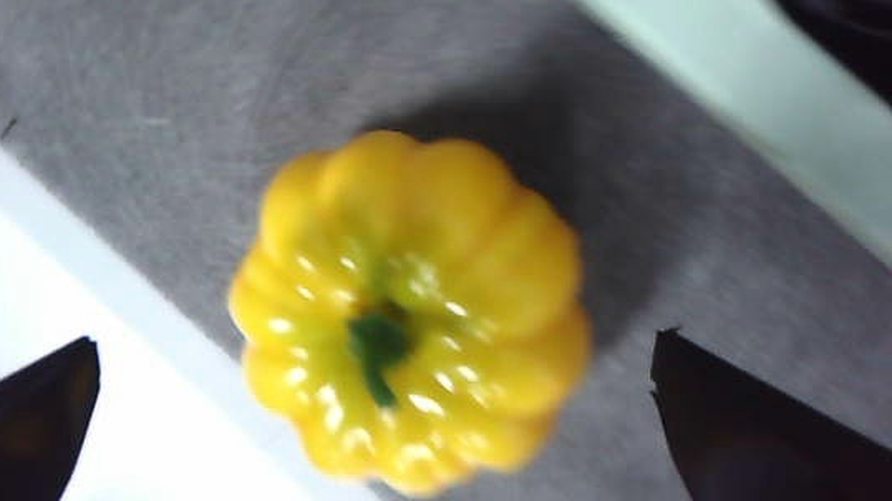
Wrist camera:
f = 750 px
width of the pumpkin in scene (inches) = 3.0
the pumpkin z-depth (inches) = 6.0
